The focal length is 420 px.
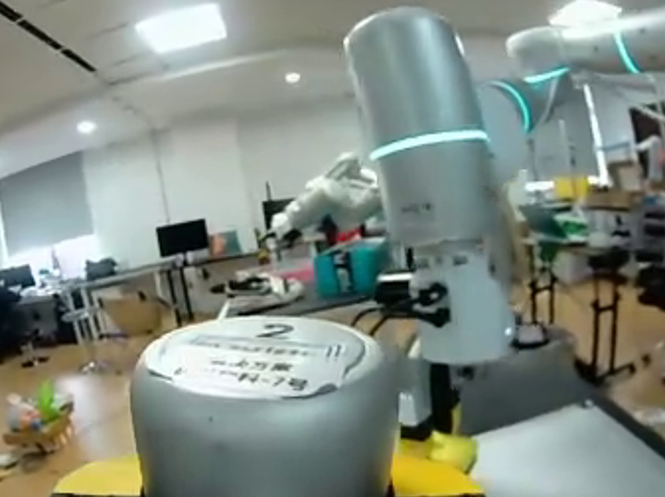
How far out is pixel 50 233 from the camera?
4442mm

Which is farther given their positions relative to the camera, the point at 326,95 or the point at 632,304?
the point at 326,95

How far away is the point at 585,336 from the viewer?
242.7 cm

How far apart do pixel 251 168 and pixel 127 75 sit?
190.8cm

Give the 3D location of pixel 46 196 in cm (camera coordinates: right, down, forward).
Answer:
(-359.8, -74.2, 439.8)

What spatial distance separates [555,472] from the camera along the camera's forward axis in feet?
1.224

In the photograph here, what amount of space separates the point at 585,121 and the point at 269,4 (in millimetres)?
3749

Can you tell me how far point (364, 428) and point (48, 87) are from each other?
3.957 metres

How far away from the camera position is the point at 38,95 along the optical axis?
2.891m

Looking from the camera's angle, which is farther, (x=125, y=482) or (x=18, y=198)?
(x=18, y=198)

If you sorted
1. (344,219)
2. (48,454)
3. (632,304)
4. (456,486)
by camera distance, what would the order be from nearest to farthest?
(456,486) < (344,219) < (48,454) < (632,304)

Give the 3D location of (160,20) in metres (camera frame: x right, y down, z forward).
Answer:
(-1.143, -1.642, 2.454)

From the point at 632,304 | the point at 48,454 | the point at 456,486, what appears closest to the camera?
the point at 456,486

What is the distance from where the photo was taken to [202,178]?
4.742 metres

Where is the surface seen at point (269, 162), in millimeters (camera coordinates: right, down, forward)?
(-728, -1020, 4834)

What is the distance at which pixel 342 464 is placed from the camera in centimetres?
6.3

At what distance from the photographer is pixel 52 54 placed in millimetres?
2336

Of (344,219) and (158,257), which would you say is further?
(158,257)

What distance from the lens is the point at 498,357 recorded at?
30.3 centimetres

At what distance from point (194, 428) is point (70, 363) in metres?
4.549

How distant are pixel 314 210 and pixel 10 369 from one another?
4.213 meters

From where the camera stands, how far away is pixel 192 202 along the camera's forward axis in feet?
15.567

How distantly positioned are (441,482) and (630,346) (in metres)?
2.892
